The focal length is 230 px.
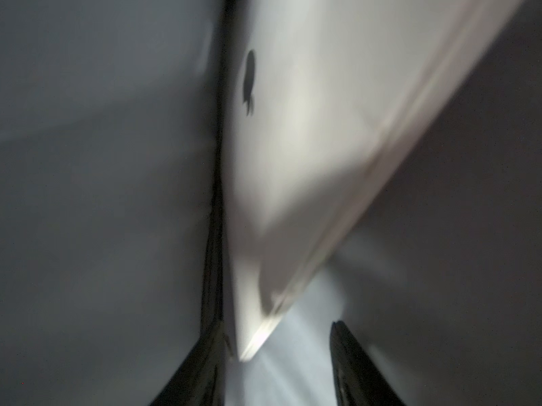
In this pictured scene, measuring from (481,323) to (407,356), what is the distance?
0.107ft

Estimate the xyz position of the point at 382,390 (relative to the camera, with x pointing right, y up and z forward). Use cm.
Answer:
(3.0, -4.7, 6.1)

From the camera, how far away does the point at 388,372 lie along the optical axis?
0.313 feet

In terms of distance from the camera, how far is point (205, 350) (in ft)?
0.25

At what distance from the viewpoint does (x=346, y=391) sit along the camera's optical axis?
79 mm

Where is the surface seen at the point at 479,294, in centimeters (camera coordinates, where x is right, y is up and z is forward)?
(6.1, -2.5, 6.5)

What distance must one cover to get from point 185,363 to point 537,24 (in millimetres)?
122

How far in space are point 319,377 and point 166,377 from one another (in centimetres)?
10.0

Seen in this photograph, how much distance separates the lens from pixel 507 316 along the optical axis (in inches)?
2.35

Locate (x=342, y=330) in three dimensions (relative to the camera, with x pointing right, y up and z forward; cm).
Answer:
(2.7, -4.5, 8.5)

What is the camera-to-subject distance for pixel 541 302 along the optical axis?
5.4 cm

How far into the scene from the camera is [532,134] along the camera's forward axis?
53mm

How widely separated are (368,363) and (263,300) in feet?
0.21

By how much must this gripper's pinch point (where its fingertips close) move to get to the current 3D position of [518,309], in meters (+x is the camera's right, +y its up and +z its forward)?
(0.062, 0.025, -0.037)

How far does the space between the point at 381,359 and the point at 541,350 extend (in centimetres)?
5.6

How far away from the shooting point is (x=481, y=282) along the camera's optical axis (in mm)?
65

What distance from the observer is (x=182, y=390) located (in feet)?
0.20

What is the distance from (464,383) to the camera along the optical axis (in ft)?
0.23

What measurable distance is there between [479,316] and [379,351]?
0.05 m

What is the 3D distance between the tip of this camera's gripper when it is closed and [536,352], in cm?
7.7
